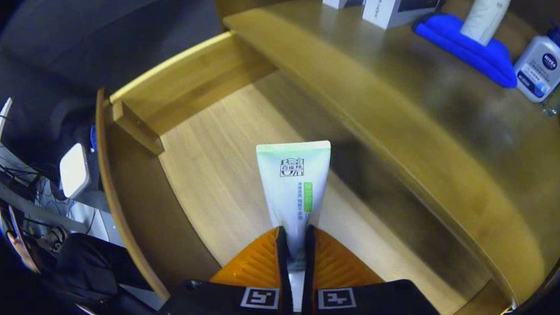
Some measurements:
Query: Roughly how far is the spot at pixel column 393, row 102 from the spot at pixel column 162, row 100 in the actual scene?
Result: About 23.4 cm apart.
Query: Depth of the open drawer located at column 214, row 160 from the viewer?
Result: The open drawer located at column 214, row 160 sits about 23.8 cm away.
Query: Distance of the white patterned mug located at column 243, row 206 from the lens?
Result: I don't see the white patterned mug anywhere in the frame.
Query: how far away is the spot at pixel column 155, row 17 from the camera in this shot
Result: I'd say 51.4 cm.
